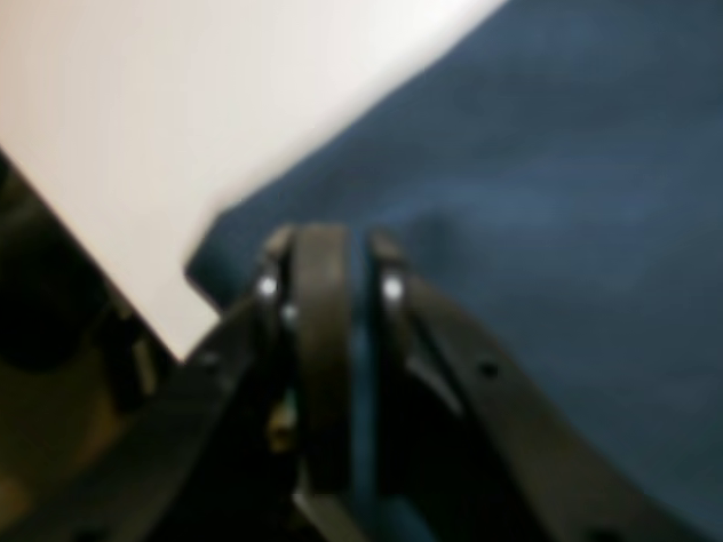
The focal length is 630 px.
### What's the depth to point (406, 197)?
a) 18.3 centimeters
b) 38.0 centimeters
a

### How far does point (175, 444) lie from the point of view of this shot?
a) 7.0 centimeters
b) 73.5 centimeters
c) 15.3 centimeters
d) 33.6 centimeters
a

### What's the camera depth reading for point (408, 45)?
a) 33.5 centimeters
b) 20.0 centimeters
c) 56.0 centimeters
d) 93.6 centimeters
b

### Measure the straight-line distance from point (674, 457) to point (40, 177).
a) 20.9 centimeters
b) 13.5 centimeters
c) 8.8 centimeters
d) 32.2 centimeters
a

